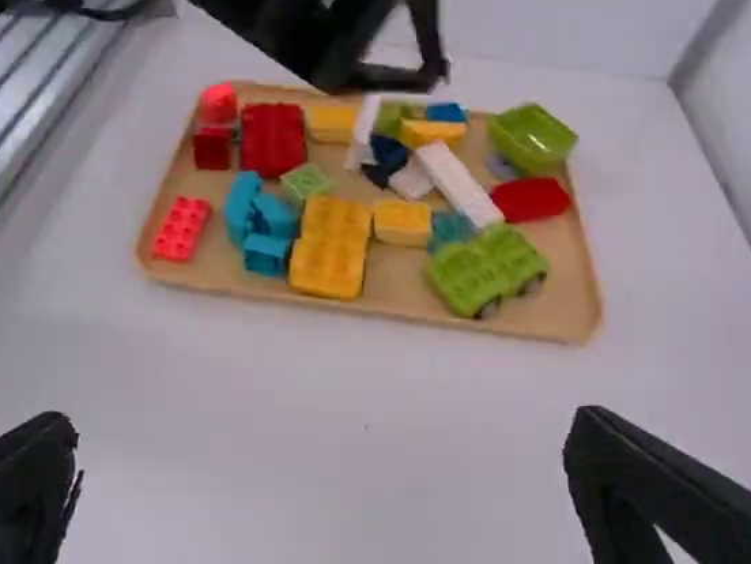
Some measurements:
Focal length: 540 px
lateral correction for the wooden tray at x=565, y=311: Right.
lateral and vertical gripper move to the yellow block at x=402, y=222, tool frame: Right: 0.07 metres / down: 0.11 metres.
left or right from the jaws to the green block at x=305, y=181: Left.
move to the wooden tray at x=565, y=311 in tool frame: Right: 0.20 metres / down: 0.17 metres / forward: 0.30 metres.
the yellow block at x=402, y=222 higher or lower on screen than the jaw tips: Higher.
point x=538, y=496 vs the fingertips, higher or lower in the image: Lower.
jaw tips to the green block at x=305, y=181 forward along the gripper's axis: 0.38 metres.
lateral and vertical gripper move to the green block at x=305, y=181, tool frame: Left: 0.02 metres / down: 0.09 metres.
